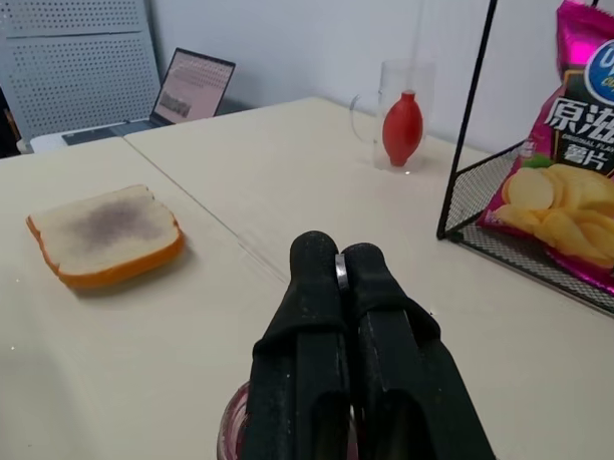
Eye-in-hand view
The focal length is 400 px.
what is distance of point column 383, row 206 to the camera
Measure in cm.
Approximately 42.6 cm.
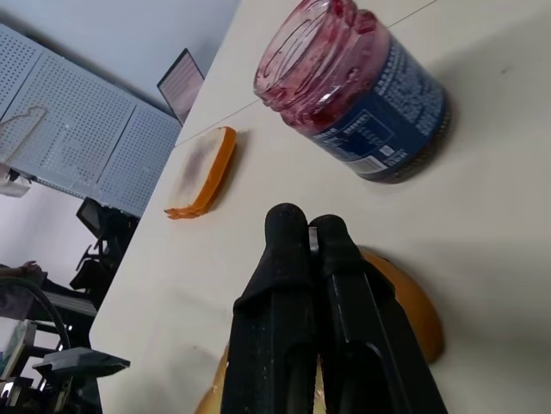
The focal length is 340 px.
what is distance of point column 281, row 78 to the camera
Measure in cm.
Approximately 13.1 cm.
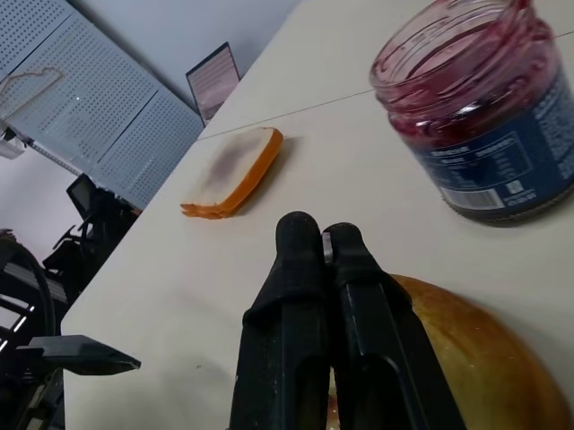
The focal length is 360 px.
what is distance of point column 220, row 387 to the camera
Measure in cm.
Approximately 20.9 cm.
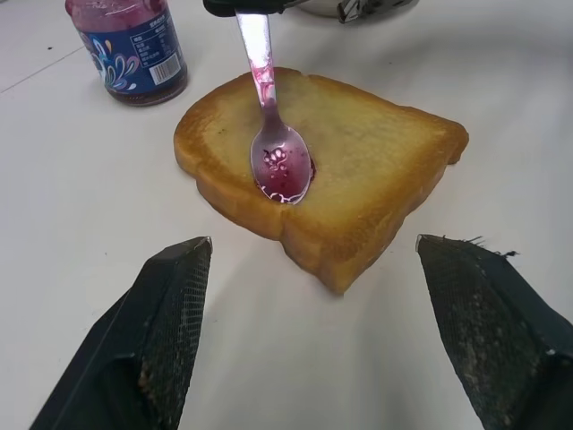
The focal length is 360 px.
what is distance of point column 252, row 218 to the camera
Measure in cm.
Approximately 16.4 cm.
